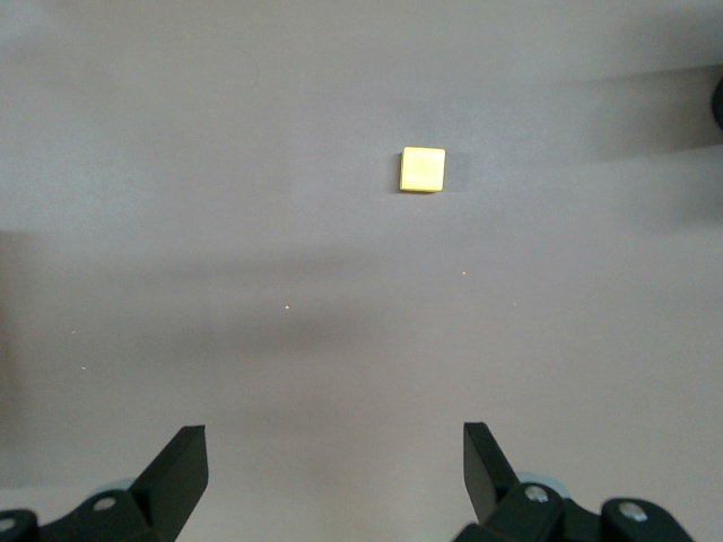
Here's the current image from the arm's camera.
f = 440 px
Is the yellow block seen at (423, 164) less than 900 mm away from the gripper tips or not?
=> Yep
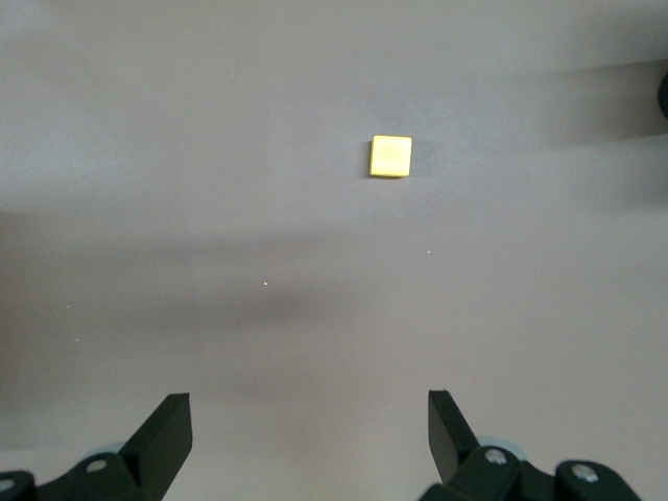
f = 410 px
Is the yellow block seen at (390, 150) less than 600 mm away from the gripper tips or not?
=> Yep
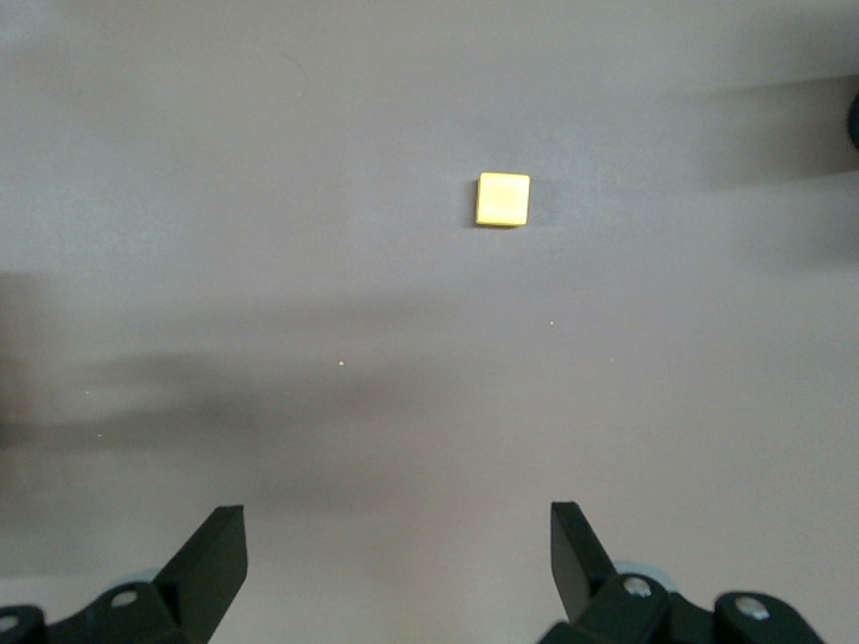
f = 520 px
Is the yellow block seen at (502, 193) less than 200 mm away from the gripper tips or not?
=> Nope
